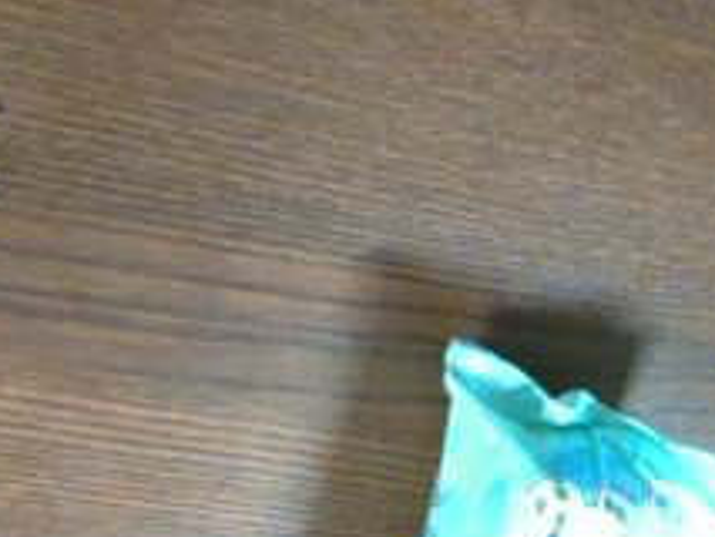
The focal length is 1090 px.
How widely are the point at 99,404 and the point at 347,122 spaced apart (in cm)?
7.8

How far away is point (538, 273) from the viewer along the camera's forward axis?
25.2 cm

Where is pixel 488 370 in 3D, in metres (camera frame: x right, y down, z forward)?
(0.027, 0.021, 0.230)

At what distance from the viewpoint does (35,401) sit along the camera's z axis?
8.98 inches

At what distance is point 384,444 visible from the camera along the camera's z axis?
252mm

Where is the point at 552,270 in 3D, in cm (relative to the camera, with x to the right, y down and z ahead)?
(4.5, 0.0, 25.3)

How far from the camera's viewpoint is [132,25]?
0.703 ft

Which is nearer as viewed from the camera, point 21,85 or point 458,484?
point 21,85

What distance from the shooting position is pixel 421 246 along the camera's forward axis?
243 mm

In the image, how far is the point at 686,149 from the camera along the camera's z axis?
0.255m

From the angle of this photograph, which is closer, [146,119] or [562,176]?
[146,119]

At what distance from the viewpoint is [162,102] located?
22.0 centimetres

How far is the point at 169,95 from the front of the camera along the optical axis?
22.0 cm

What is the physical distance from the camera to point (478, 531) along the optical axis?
0.751ft

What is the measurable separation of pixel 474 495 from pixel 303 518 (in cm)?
4.2

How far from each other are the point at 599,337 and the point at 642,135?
0.160 feet

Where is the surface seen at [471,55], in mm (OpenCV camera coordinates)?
(25, -47, 235)

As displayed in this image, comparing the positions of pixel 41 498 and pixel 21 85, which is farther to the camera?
pixel 41 498

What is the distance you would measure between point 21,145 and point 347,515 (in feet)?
0.358

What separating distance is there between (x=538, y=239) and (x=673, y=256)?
1.42 inches

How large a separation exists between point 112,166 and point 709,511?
0.149 m
